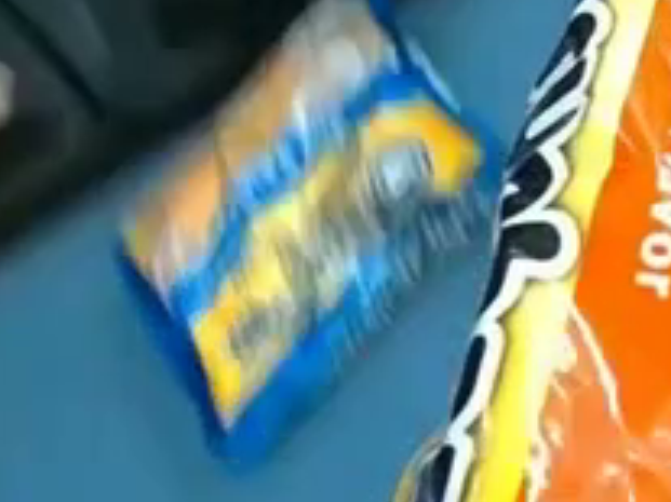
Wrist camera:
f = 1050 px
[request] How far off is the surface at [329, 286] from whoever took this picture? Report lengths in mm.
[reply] The surface at [329, 286] is at a depth of 324 mm.
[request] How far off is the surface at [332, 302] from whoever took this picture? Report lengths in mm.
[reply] The surface at [332, 302] is at a depth of 322 mm.
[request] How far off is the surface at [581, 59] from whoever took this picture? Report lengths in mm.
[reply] The surface at [581, 59] is at a depth of 89 mm.
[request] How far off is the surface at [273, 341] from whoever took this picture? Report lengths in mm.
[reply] The surface at [273, 341] is at a depth of 323 mm.
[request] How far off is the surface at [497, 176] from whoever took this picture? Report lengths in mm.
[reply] The surface at [497, 176] is at a depth of 311 mm.
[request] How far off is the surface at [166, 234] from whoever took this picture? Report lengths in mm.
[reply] The surface at [166, 234] is at a depth of 372 mm.
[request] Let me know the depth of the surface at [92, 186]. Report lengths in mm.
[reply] Along the camera's viewing axis, the surface at [92, 186] is 470 mm out.
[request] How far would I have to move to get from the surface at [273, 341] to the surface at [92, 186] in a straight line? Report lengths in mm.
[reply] The actual distance between the surface at [273, 341] and the surface at [92, 186] is close to 177 mm.
